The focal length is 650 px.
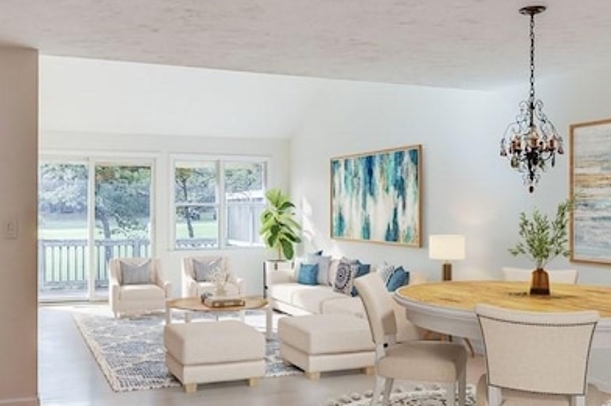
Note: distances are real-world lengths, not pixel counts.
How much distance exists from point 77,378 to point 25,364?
87 cm

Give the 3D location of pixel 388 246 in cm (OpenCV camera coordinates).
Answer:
(96, 51, 755)

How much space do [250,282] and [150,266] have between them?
6.71 ft

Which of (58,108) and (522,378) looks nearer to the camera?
(522,378)

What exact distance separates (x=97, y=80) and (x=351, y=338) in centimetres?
480

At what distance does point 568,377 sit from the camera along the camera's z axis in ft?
9.05

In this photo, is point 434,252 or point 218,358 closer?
point 218,358

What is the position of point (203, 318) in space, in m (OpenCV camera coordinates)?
(-1.22, 1.38, 7.68)

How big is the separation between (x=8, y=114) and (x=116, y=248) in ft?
17.7

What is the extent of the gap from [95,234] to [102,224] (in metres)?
0.16

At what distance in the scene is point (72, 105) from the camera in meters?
8.43

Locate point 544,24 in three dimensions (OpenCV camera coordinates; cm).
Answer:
(138, -104, 386)

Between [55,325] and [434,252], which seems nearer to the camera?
[434,252]

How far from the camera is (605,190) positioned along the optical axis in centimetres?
493

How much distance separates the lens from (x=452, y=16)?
368cm

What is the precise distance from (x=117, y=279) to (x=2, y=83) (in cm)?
425

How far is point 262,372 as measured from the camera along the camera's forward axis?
4.93 metres

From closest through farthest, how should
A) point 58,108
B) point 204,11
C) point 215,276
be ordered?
point 204,11
point 215,276
point 58,108

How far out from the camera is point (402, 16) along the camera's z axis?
367cm

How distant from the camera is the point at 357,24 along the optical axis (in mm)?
3801

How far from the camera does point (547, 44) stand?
170 inches

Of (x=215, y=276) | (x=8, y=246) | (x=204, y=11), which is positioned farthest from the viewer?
(x=215, y=276)

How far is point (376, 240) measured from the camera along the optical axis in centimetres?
777
